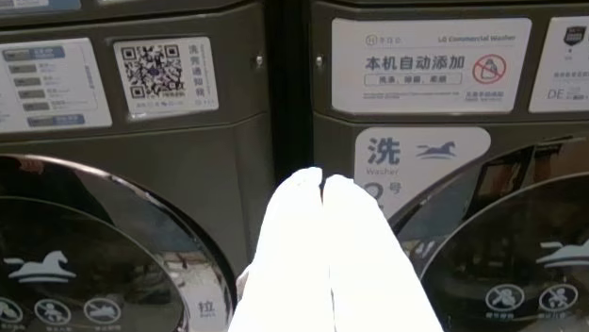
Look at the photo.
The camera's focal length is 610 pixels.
The camera sees pixel 431,180 at a depth of 74.7 centimeters.
The camera sees pixel 253,43 at a depth of 67.8 centimeters.
Pixel 177,129 appears at a camera distance of 71.5 centimeters.
The picture puts pixel 223,57 at a depth of 67.0 centimeters.
The actual distance between pixel 532,85 and pixel 431,180 is close to 15.5 centimeters.
A string stretched from pixel 177,129 to pixel 193,144 would measure 2.8 centimeters.
In this image, the depth of pixel 532,85 is roughly 66.6 centimeters.
From the camera's viewpoint, the closer of pixel 377,23 and pixel 193,144 is pixel 377,23.
